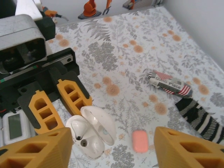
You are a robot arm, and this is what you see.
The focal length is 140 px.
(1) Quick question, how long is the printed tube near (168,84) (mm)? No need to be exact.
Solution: About 162 mm
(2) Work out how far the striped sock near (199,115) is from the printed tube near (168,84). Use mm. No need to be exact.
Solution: About 142 mm
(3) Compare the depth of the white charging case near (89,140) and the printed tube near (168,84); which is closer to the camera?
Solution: The white charging case
